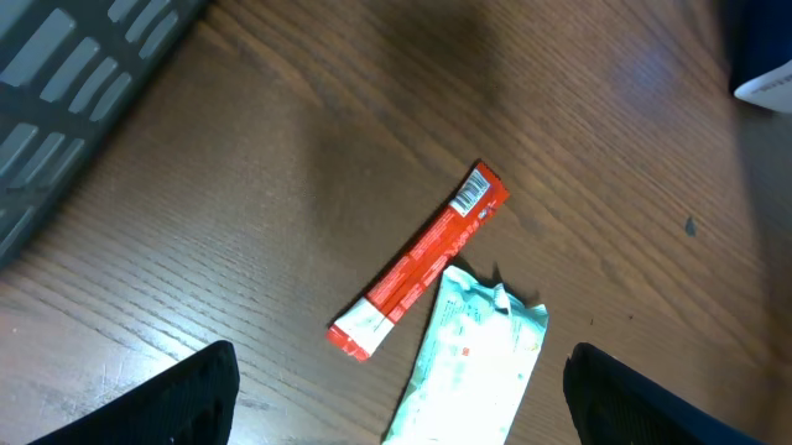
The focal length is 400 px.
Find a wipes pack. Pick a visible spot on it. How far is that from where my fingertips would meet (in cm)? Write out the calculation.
Where the fingertips would meet: pixel (395, 365), depth ≈ 9.5 cm
Wipes pack: pixel (485, 333), depth ≈ 25.6 cm
Ahead = object depth − fingertip depth = 25.6 − 9.5 = 16.1 cm
Right of the fingertips ≈ 5.6 cm
Down from the fingertips ≈ 3.6 cm
Straight-line distance = √(ahead² + right² + down²) = √(16.1² + 5.6² + 3.6²) = 17.4 cm
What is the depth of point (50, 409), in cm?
22.0
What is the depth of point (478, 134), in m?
0.285
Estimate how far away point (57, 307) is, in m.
0.220
